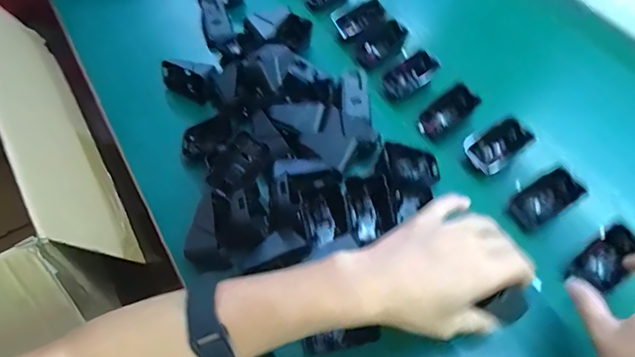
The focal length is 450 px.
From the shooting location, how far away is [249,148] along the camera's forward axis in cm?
48.2

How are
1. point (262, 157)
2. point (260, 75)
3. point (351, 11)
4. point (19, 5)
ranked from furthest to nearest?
point (19, 5), point (351, 11), point (260, 75), point (262, 157)

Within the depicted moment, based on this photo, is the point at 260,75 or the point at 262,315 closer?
the point at 262,315

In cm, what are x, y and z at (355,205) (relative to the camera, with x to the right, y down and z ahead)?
(4.0, 2.8, 49.1)

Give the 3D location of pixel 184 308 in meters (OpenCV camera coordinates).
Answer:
(-0.100, 0.097, 0.335)

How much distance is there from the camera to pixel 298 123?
1.673 feet

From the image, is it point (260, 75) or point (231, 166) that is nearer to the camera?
point (231, 166)

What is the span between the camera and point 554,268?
0.471m

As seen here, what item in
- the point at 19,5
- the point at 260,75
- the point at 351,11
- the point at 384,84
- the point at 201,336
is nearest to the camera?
the point at 201,336

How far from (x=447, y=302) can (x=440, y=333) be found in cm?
2.5

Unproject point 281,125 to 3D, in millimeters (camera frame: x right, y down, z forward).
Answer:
(-42, -61, 512)

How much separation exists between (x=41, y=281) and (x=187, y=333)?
0.560 ft

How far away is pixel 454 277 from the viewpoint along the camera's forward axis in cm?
32.3

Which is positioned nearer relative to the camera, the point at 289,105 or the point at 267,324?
the point at 267,324

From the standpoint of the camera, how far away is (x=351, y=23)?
0.633 metres

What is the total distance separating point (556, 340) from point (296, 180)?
28.6 centimetres

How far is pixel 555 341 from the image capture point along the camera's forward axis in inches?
17.21

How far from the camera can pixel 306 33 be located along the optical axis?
2.008ft

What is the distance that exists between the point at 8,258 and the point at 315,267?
26.8 centimetres

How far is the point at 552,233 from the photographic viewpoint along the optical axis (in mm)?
486

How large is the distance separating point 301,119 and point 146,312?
26.7 cm

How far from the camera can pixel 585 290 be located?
1.272ft

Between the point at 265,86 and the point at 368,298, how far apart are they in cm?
30.9
